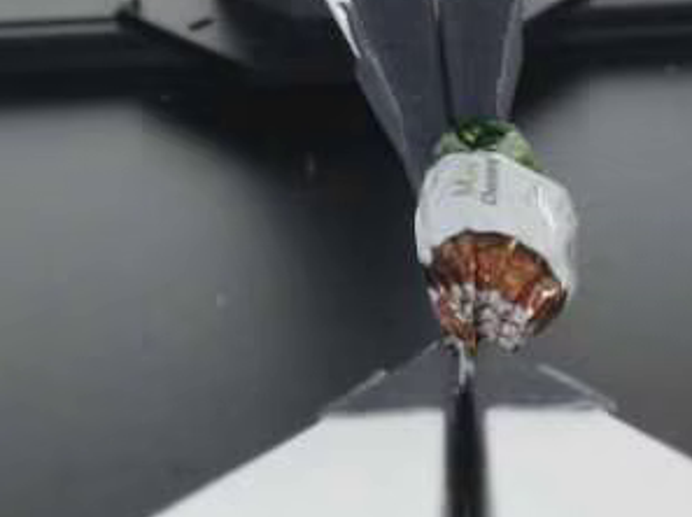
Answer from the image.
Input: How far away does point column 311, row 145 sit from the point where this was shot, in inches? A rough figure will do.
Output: Looks like 22 in.
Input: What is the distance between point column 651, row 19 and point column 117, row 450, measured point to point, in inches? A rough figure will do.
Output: approx 12 in
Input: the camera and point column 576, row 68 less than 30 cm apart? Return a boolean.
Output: false
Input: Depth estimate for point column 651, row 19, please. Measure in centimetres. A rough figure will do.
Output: Somewhere near 62 cm.
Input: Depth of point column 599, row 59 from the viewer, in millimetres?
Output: I'd say 610 mm.
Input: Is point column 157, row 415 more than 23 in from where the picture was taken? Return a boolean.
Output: false
